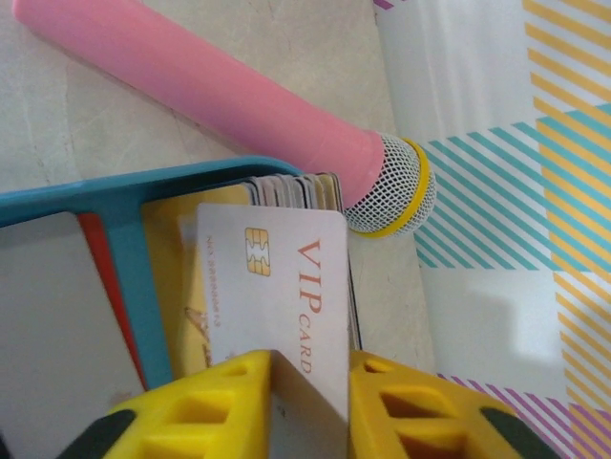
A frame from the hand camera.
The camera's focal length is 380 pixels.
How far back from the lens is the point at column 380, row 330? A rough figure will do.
I'd say 23 cm.
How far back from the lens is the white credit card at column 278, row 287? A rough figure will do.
I'd say 8 cm.
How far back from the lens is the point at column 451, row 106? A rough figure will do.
I'd say 23 cm.
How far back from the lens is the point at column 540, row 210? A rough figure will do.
I'd say 22 cm.
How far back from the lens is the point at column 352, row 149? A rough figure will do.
I'd say 16 cm.
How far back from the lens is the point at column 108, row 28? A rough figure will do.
I'd say 11 cm.
